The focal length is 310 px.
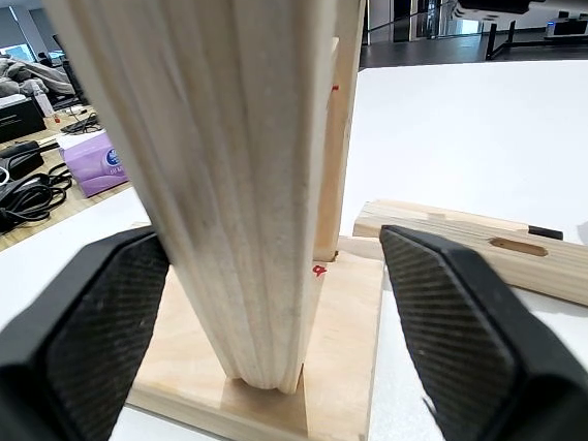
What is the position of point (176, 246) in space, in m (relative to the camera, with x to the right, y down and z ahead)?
(-0.030, 0.007, 0.078)

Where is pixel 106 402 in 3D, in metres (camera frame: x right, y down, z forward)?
(-0.038, 0.037, 0.061)

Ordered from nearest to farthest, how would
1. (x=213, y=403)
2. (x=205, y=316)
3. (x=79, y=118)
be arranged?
(x=205, y=316), (x=213, y=403), (x=79, y=118)

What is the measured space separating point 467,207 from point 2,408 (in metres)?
0.32

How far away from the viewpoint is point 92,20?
45 mm

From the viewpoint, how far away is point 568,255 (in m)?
0.20

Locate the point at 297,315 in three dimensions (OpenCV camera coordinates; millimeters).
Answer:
(1, 28, 91)

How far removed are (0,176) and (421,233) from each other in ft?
2.37

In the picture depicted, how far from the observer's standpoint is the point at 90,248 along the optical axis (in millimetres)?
68

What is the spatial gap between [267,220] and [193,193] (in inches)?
0.67

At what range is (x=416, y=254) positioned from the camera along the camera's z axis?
7.8 centimetres

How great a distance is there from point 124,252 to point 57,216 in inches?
17.55

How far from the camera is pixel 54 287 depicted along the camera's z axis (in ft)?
0.19

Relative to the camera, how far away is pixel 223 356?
122 mm

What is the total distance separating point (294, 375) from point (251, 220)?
8.7 cm

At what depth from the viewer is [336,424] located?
0.13m

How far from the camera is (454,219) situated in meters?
0.25

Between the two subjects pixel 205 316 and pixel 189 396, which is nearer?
pixel 205 316

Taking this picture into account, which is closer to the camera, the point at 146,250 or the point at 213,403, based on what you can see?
the point at 146,250

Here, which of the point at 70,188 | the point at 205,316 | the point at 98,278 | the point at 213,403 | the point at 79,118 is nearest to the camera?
the point at 98,278

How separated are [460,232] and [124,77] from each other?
9.31 inches

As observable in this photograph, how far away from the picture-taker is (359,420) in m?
0.13
